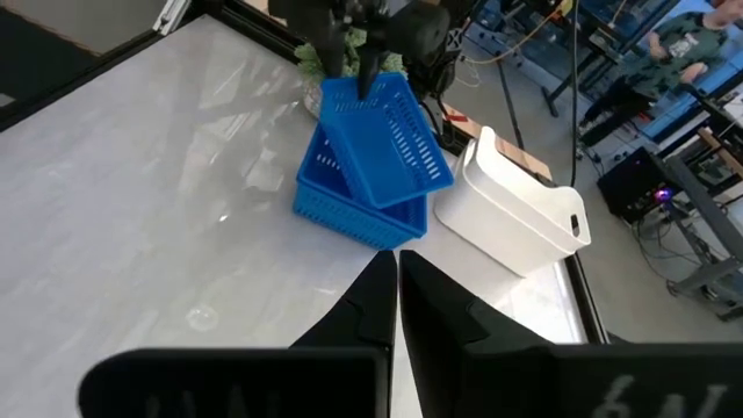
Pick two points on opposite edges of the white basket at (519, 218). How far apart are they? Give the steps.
Physical size ≈ 19.1 cm
Opposite edges: (455, 168), (573, 253)
Apparent size = √((573 − 455)² + (253 − 168)²) = 145 px
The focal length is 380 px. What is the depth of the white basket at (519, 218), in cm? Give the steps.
Distance = focal length × physical size ÷ apparent size = 380 × 19.1 ÷ 145 = 50.1 cm
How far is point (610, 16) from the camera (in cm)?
348.2
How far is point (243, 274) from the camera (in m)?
0.349
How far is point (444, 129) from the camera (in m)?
0.694
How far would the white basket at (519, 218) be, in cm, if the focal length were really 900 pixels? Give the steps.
Distance = focal length × physical size ÷ apparent size = 900 × 19.1 ÷ 145 = 118.6 cm
